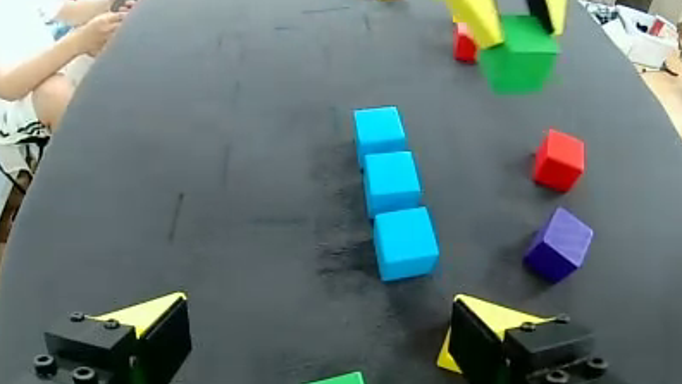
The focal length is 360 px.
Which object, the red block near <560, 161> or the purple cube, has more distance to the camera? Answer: the red block
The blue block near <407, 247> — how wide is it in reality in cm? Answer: 3.3 centimeters
